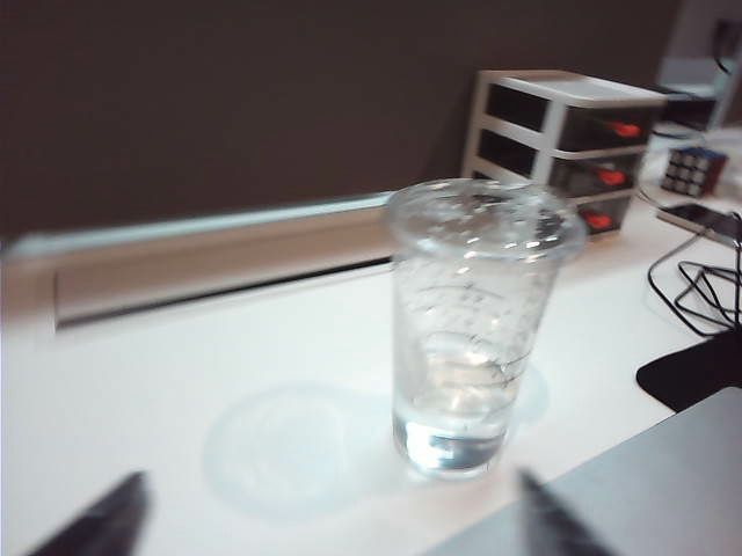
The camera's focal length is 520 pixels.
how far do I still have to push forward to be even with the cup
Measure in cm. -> Around 13.2 centimetres forward.
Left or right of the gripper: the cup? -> Should be right.
